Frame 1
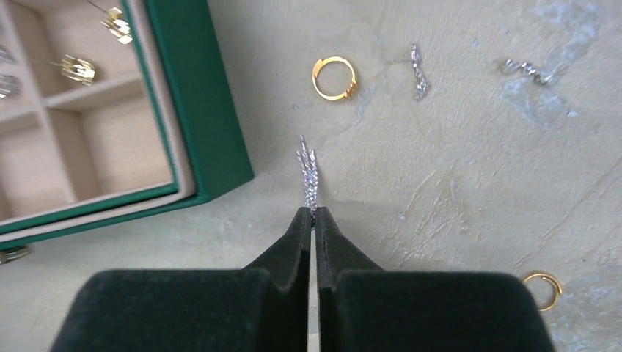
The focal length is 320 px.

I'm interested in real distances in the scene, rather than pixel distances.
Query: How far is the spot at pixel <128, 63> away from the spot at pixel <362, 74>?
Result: Approximately 105 millimeters
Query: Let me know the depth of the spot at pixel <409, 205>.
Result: Approximately 167 millimeters
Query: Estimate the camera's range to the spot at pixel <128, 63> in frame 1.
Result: Approximately 128 millimeters
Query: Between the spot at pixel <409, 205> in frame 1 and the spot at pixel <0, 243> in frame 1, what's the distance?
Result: Approximately 182 millimeters
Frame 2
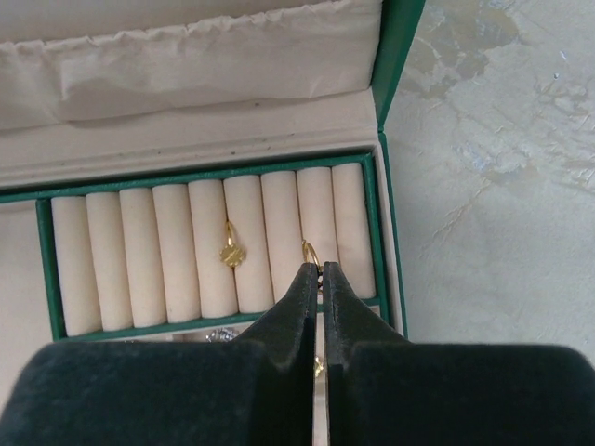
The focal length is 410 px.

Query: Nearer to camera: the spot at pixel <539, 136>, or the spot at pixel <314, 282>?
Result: The spot at pixel <314, 282>
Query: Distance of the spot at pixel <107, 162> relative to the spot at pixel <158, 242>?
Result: Approximately 41 millimeters
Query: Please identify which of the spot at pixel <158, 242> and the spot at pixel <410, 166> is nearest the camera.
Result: The spot at pixel <158, 242>
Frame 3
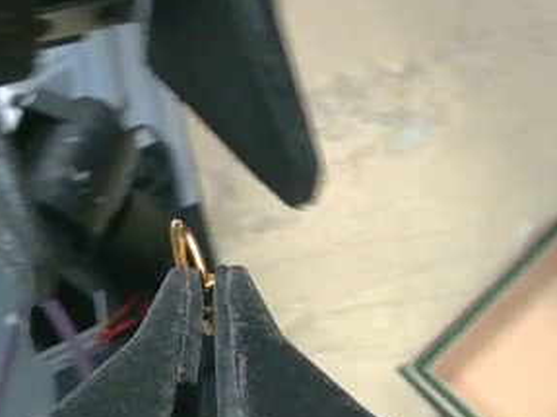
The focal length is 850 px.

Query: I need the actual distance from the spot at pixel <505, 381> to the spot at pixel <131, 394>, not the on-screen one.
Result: Approximately 326 millimeters
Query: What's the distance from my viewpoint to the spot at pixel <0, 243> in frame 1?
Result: Approximately 128 millimeters
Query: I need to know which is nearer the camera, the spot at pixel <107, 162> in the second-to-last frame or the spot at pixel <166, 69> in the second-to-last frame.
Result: The spot at pixel <166, 69> in the second-to-last frame
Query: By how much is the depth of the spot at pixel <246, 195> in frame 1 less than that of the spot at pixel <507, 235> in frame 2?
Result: 60 millimeters
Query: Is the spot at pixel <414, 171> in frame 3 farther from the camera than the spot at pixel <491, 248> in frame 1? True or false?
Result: True
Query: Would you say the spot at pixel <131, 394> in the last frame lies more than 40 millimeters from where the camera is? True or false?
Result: True
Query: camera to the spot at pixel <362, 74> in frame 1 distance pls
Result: Approximately 159 millimeters
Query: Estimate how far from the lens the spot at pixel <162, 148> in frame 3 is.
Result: Approximately 619 millimeters
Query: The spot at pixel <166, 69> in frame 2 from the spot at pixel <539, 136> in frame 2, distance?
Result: Approximately 211 millimeters
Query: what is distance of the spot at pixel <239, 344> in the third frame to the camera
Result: Approximately 103 millimeters
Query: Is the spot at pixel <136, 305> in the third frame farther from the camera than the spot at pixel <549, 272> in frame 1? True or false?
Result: True
